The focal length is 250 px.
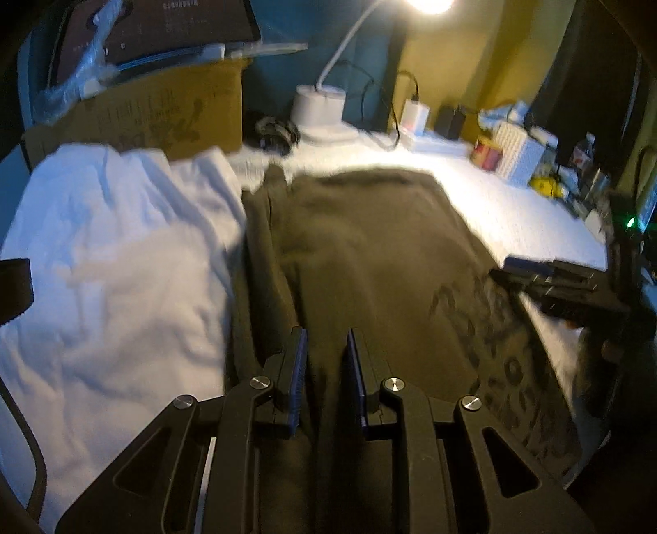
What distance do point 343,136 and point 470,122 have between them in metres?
0.31

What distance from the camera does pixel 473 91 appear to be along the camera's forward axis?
0.35 metres

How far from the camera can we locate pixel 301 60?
0.28 meters

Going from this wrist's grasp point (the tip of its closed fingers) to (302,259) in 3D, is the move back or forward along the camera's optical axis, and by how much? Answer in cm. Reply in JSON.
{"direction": "forward", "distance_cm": 3.0}

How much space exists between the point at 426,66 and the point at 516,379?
46.8 centimetres

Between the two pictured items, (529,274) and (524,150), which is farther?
(524,150)

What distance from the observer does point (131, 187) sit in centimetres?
15.0

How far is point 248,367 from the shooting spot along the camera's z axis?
0.372ft

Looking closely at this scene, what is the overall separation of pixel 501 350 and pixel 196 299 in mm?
219

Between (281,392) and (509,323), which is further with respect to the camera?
(509,323)

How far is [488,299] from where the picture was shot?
180mm

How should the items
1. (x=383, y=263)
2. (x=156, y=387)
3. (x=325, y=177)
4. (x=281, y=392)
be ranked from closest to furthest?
1. (x=281, y=392)
2. (x=156, y=387)
3. (x=383, y=263)
4. (x=325, y=177)

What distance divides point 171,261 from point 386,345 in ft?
0.49

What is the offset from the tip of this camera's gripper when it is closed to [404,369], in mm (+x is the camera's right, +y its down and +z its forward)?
(46, 22, 3)

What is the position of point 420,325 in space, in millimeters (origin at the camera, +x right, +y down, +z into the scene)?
(62, 35, 155)

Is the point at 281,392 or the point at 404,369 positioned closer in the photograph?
the point at 281,392

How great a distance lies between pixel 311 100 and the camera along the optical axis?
31.5cm

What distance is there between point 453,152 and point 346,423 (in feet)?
1.62

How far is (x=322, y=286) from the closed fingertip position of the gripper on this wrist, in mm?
33

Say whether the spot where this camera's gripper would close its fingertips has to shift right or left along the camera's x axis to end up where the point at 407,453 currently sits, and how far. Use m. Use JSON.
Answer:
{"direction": "right", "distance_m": 0.020}

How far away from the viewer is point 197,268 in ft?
0.50

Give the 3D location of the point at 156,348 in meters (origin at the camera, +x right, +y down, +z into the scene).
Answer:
(-0.093, 0.042, 0.111)

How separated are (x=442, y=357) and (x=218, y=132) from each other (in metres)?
0.32

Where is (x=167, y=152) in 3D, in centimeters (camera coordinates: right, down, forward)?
(-17.6, -13.2, 21.6)

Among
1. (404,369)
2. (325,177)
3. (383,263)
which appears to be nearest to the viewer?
(404,369)

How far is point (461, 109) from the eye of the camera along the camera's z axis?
1.161ft

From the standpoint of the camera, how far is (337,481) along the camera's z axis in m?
0.09
